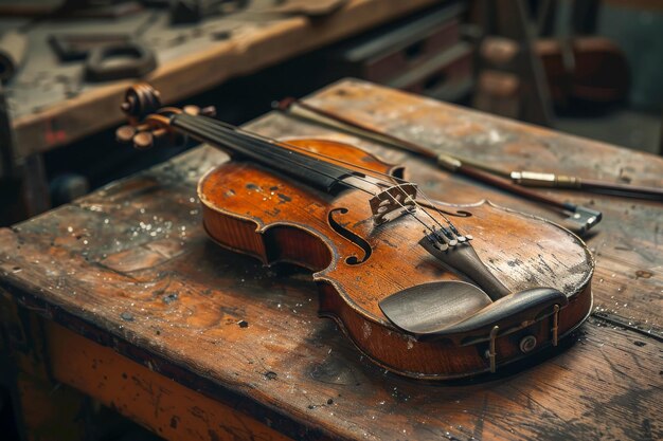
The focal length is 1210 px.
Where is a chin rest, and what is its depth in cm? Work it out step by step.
Pixel: (466, 309)
Endpoints: (383, 311), (568, 302)
Size in the image = √((568 − 383)² + (311 − 302)²) = 185 px
Real size ≈ 13.4 cm
Distance from the camera = focal length × real size / size in the image = 1210 × 13.4 / 185 = 87.6 cm
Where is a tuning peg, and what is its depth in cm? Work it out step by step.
Pixel: (150, 139)
Endpoints: (133, 143), (168, 133)
Size in the image = √((168 − 133)² + (143 − 133)²) = 36 px
Real size ≈ 3.4 cm
Distance from the camera = focal length × real size / size in the image = 1210 × 3.4 / 36 = 114.3 cm
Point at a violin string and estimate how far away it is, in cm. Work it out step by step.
Pixel: (315, 154)
Endpoints: (198, 116), (454, 228)
Size in the image = √((454 − 198)² + (228 − 116)²) = 279 px
Real size ≈ 26.4 cm
Distance from the camera = focal length × real size / size in the image = 1210 × 26.4 / 279 = 114.5 cm
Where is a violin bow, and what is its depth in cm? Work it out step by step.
Pixel: (445, 161)
Endpoints: (283, 100), (597, 221)
Size in the image = √((597 − 283)² + (221 − 100)²) = 337 px
Real size ≈ 33.4 cm
Distance from the camera = focal length × real size / size in the image = 1210 × 33.4 / 337 = 119.9 cm
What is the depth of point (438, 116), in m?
1.352
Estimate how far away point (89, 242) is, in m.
1.107
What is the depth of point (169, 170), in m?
1.239
